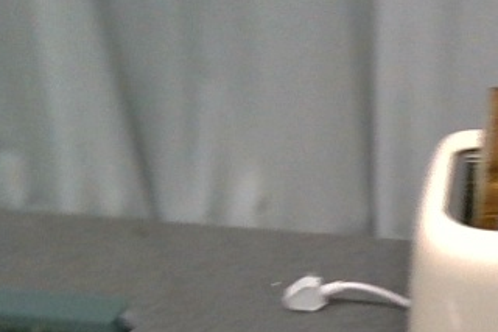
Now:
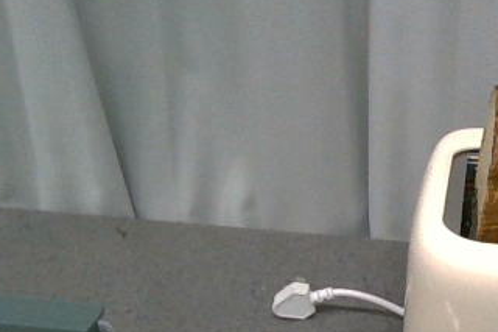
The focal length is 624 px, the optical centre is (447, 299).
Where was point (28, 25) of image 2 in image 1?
[57, 38]
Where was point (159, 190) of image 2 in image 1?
[176, 193]
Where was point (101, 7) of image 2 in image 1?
[125, 20]
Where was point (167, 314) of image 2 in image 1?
[186, 307]
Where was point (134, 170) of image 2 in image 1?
[153, 174]
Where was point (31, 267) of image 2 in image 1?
[57, 265]
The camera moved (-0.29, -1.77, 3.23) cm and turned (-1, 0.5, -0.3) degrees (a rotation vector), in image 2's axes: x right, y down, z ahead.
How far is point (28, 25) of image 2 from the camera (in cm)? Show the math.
Same point in image 1: (57, 38)
Lens distortion: too large to triangulate
Depth: about 58.6 cm
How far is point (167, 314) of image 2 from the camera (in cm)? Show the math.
Same point in image 1: (186, 307)
Lens distortion: small
With the camera's turn undone = (186, 307) rotated by (1, -0.5, 0.3) degrees = (180, 295)
Shift in y = 295 - 314 = -19 px
Pixels from centre = 295 - 299 = -4 px
Depth = (focal length * move down - pixels from centre * move ahead) / shift = (624 * (-1.77) - (-4) * 3.23) / (-19) = (-1104.48 - (-12.92)) / (-19) = -1091.56 / (-19) = 57.5 cm
